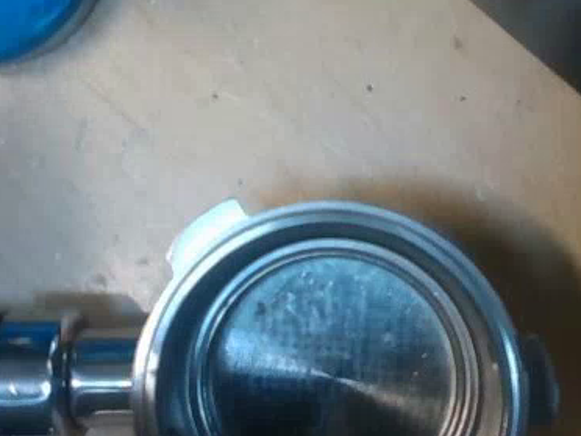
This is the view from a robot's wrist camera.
- Work out how far the metal holder at (328, 402) is from point (292, 236). Use centimeters. Number only.
= 3.0
- Does point (292, 236) appear deeper in the image than point (239, 161)? Reply YES or NO.
= NO
- Which is further into the scene, the metal holder at (328, 402) or point (197, 60)?
= point (197, 60)
